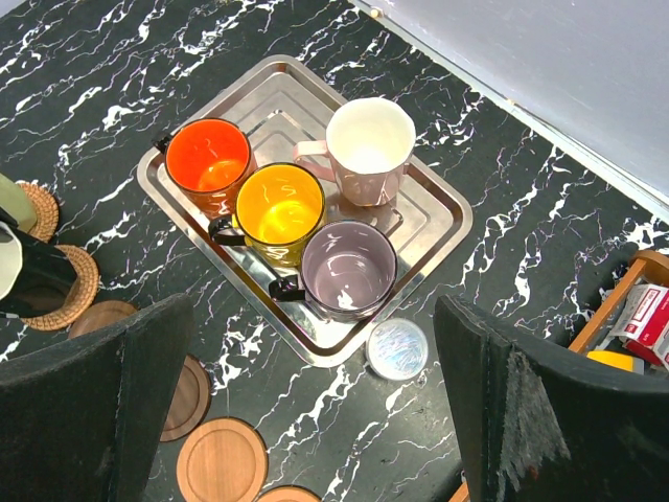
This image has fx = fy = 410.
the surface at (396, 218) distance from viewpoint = 0.48 metres
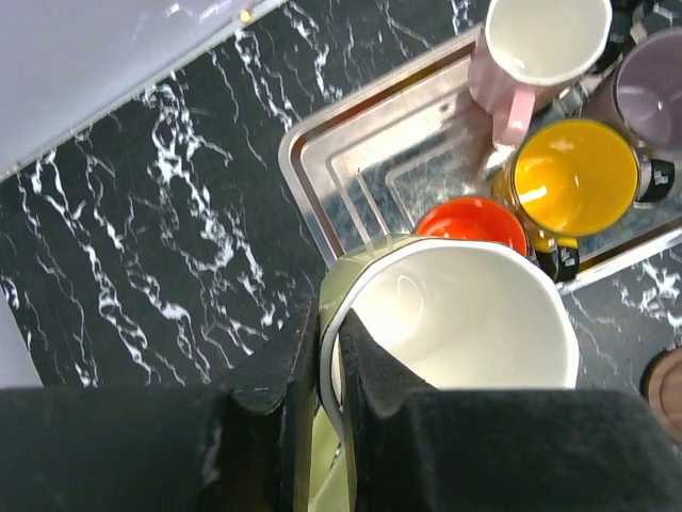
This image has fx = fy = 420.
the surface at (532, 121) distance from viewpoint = 0.39 metres
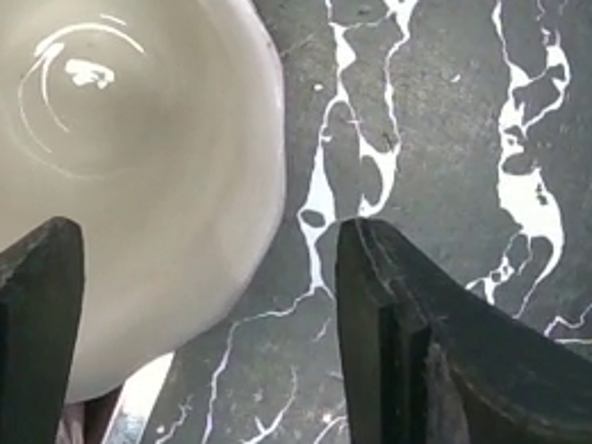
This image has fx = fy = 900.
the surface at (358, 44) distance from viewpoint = 0.25 metres
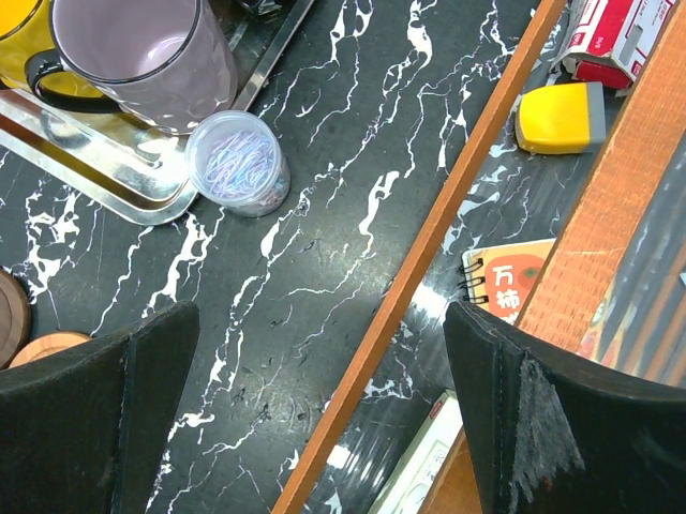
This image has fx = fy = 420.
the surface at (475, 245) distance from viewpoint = 0.30 metres
